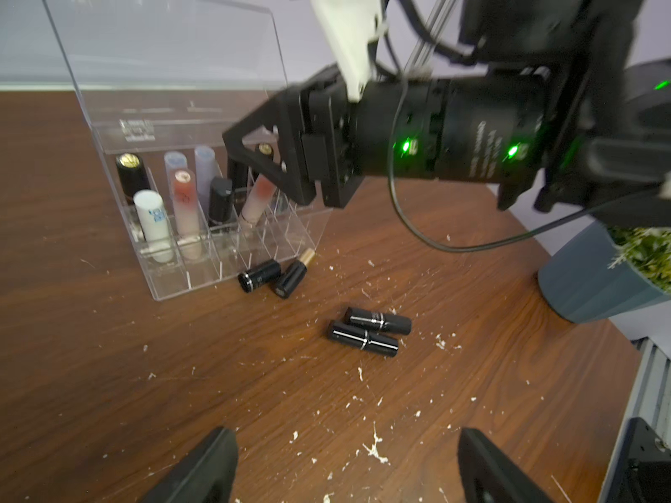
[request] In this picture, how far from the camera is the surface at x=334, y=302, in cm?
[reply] 32.3 cm.
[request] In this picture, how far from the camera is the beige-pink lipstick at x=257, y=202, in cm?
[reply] 25.3 cm.
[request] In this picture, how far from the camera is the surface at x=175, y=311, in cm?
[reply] 26.3 cm.
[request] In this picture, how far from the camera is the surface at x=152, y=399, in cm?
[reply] 22.0 cm.
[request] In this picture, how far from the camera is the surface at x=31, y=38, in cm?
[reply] 35.6 cm.
